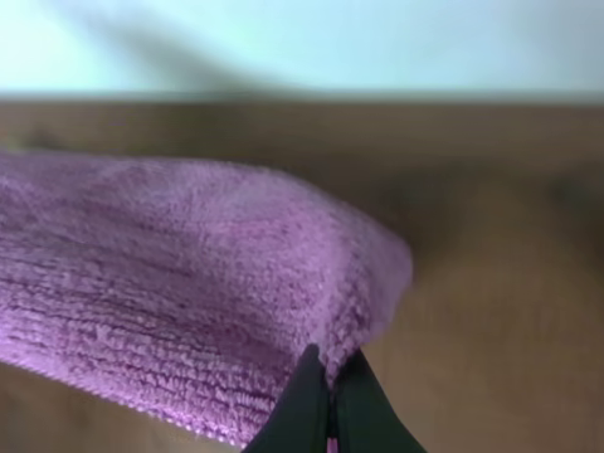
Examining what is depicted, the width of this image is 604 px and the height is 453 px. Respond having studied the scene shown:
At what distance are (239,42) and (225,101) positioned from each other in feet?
0.214

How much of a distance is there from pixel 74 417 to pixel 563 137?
1.586 feet

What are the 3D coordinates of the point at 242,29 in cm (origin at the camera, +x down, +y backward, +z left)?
(-19.6, -40.7, 5.9)

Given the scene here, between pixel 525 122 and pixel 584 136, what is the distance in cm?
4.7

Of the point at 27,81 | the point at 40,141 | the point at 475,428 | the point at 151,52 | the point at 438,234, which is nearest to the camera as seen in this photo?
the point at 475,428

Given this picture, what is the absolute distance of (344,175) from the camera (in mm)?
376

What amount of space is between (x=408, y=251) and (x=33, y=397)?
36.6 centimetres

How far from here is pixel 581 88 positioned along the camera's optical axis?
0.337 meters

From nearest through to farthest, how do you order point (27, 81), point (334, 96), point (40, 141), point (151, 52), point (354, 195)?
point (354, 195)
point (334, 96)
point (151, 52)
point (40, 141)
point (27, 81)

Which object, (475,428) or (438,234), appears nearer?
(475,428)

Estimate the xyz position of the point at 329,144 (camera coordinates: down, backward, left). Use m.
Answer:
(-0.080, -0.394, -0.027)

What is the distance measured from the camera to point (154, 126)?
0.477m

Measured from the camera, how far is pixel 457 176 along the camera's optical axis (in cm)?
34.2

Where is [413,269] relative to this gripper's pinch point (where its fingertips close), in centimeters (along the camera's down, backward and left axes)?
(0.0, -22.9, -8.4)

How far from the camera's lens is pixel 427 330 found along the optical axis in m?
0.304

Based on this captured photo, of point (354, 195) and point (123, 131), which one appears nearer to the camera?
point (354, 195)

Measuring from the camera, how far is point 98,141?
495mm

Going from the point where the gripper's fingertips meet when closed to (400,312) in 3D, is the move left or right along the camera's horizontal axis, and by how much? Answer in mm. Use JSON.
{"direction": "right", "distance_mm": 72}

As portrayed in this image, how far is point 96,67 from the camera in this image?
513 millimetres

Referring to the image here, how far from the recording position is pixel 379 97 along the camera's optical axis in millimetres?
398

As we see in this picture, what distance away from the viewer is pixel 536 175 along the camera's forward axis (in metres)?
0.321

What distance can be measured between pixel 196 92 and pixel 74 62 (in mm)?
170

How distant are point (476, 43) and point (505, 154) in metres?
0.100

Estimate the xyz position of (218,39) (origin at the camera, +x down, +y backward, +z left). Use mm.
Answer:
(-194, -427, 86)

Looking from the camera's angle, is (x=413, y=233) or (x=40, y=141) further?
(x=40, y=141)

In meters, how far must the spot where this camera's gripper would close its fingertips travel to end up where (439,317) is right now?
0.235

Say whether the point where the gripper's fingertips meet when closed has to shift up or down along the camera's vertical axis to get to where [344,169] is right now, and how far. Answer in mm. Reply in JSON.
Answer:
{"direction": "up", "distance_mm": 88}
